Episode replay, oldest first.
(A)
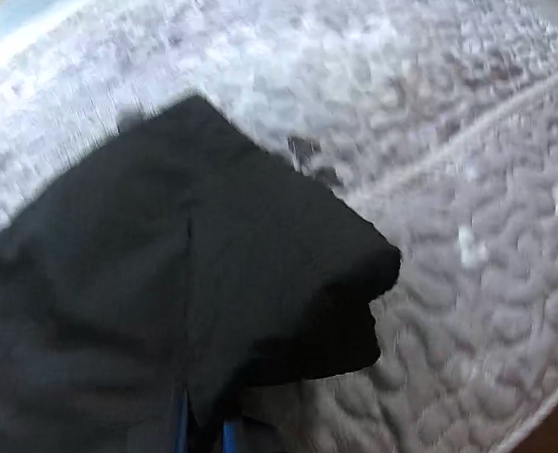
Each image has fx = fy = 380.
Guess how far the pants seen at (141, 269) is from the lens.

0.147m

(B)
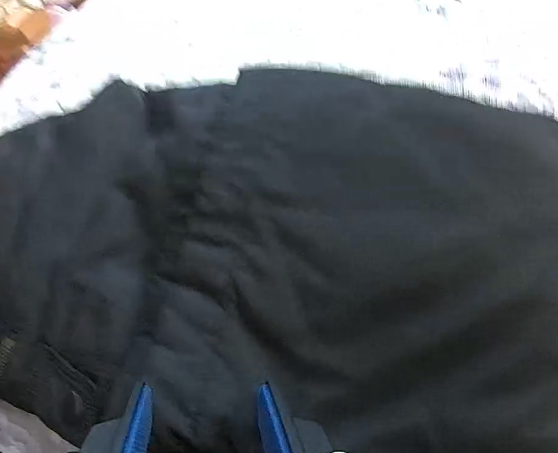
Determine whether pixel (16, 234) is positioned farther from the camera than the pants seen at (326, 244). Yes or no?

yes

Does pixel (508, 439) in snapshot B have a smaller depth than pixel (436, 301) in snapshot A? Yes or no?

yes

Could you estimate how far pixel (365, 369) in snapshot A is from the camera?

0.147m

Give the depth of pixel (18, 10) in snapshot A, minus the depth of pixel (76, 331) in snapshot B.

0.590m

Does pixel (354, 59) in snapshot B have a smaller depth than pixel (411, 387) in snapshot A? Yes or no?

no

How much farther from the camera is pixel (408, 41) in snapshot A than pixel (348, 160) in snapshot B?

0.113m

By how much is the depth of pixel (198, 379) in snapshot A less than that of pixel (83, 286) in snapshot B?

0.077m

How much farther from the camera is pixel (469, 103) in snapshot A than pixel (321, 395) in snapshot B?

0.103m

